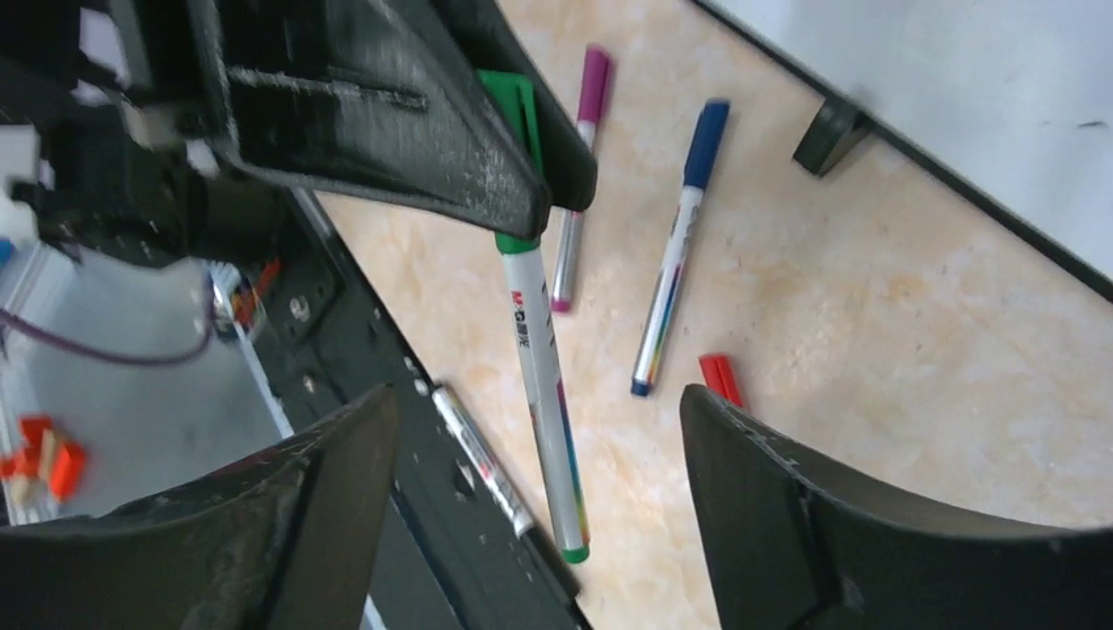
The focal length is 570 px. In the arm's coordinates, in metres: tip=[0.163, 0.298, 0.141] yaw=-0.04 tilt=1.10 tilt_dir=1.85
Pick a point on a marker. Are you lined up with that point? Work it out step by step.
Marker: at (713, 117)
Spot straight below the gripper: (541, 397)
Error right in the picture ≈ 0.018 m
Error up in the picture ≈ 0.127 m
Picture right, in the arm's axes = (cos(yaw), sin(yaw)) = (cos(-0.04), sin(-0.04)) = (0.999, -0.040)
Picture up, in the arm's axes = (-sin(yaw), cos(yaw)) = (0.040, 0.999)
Move = error right · picture right + error up · picture up = 0.018 · (0.999, -0.040) + 0.127 · (0.040, 0.999) = (0.023, 0.126) m
New position = tip + move = (0.163, 0.298) + (0.023, 0.126) = (0.186, 0.424) m
Distance to move = √(0.023² + 0.126²) = 0.128 m
Lined up (within 0.02 m)? 0.128 ≥ 0.02, so no
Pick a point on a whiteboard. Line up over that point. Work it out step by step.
Whiteboard: at (979, 75)
Spot straight below the gripper: (541, 397)
Error right in the picture ≈ 0.111 m
Error up in the picture ≈ 0.101 m
Picture right, in the arm's axes = (cos(yaw), sin(yaw)) = (cos(-0.04), sin(-0.04)) = (0.999, -0.040)
Picture up, in the arm's axes = (-sin(yaw), cos(yaw)) = (0.040, 0.999)
Move = error right · picture right + error up · picture up = 0.111 · (0.999, -0.040) + 0.101 · (0.040, 0.999) = (0.115, 0.096) m
New position = tip + move = (0.163, 0.298) + (0.115, 0.096) = (0.278, 0.394) m
Distance to move = √(0.115² + 0.096²) = 0.150 m
Lined up to begin with (within 0.02 m)? 0.150 ≥ 0.02, so no
